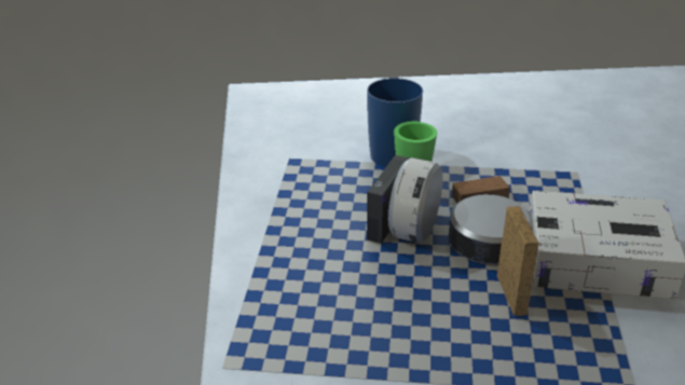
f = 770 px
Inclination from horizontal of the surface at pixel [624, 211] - 0°
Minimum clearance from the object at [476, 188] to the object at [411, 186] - 3.2 cm
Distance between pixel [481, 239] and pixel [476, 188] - 11.6 cm
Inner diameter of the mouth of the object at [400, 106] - 6.5 cm
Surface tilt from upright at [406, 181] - 57°
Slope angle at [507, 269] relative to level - 90°
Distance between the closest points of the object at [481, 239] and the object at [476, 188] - 2.4 cm
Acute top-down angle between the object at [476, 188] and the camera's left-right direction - 15°
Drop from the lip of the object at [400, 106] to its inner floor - 8.9 cm
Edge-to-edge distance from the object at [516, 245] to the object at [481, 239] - 1.5 cm
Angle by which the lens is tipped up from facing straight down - 57°
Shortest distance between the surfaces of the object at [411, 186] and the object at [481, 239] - 1.8 cm
